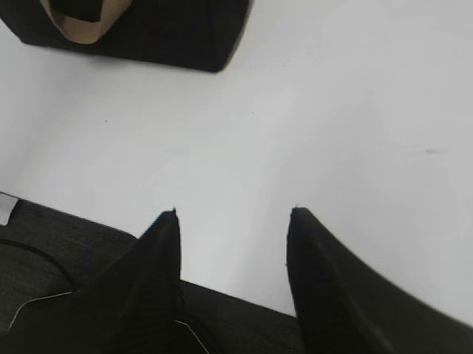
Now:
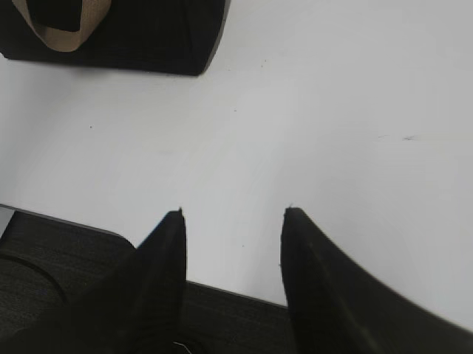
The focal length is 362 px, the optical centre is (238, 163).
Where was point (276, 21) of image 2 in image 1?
[300, 17]
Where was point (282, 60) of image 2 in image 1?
[305, 60]
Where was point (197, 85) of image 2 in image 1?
[217, 83]
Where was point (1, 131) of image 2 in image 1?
[18, 120]
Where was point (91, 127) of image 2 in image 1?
[107, 121]
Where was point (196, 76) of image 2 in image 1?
[216, 73]
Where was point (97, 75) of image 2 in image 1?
[115, 66]
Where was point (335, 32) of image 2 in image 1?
[362, 33]
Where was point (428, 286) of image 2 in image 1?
[439, 305]
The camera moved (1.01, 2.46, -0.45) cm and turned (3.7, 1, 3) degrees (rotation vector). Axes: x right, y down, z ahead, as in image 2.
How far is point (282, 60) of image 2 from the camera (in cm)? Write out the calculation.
In image 1: (305, 60)
Lens distortion: small
Without the rotation = (305, 60) rotated by (-3.7, -1, -3) degrees = (293, 82)
Shift in y = 82 - 60 = 22 px
Pixels from centre = 82 - 163 = -81 px
Depth = (focal length · move down - pixels from centre · move ahead) / shift = (362 · 2.46 - (-81) · (-0.45)) / 22 = (890.52 - 36.45) / 22 = 854.07 / 22 = 38.8 cm
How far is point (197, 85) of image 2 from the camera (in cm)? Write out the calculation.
In image 1: (217, 83)
Lens distortion: small
Without the rotation = (217, 83) rotated by (-3.7, -1, -3) degrees = (207, 108)
Shift in y = 108 - 85 = 23 px
Pixels from centre = 108 - 163 = -55 px
Depth = (focal length · move down - pixels from centre · move ahead) / shift = (362 · 2.46 - (-55) · (-0.45)) / 23 = (890.52 - 24.75) / 23 = 865.77 / 23 = 37.6 cm
